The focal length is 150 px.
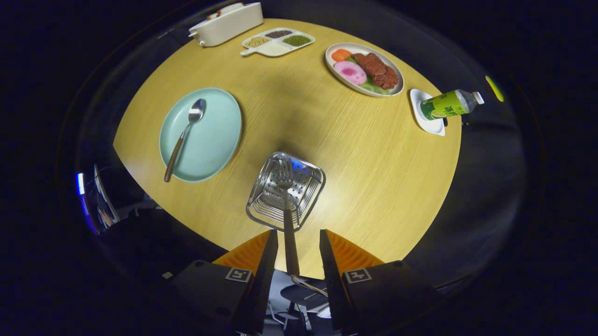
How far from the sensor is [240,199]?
27.1cm

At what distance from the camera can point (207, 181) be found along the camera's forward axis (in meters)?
0.265

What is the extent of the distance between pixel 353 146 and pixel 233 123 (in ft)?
0.763

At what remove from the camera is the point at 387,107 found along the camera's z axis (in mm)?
272

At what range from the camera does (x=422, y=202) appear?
11.56 inches

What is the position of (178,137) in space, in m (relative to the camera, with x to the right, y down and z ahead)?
(-0.273, -0.093, 0.245)

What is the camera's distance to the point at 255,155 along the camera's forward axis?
26.8 centimetres

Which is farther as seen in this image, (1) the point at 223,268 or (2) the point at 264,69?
(2) the point at 264,69

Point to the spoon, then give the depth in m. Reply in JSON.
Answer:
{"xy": [196, 112], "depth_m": 0.240}

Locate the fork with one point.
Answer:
(288, 220)

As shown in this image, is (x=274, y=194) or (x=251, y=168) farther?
(x=251, y=168)

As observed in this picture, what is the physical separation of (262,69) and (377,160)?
0.334 meters

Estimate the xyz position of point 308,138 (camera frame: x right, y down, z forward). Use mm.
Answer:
(11, -74, 271)

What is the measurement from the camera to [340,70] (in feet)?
0.811

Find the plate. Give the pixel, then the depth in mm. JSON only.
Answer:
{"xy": [215, 136], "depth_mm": 253}

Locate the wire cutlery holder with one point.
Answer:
(302,192)

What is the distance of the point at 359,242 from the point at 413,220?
0.161 meters

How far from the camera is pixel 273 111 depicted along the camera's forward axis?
26.3 cm

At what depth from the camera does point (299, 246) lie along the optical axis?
0.949 ft

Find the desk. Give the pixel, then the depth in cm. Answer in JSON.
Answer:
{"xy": [365, 168], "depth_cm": 28.1}

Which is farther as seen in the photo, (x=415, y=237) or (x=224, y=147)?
(x=415, y=237)

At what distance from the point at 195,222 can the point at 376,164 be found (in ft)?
1.381
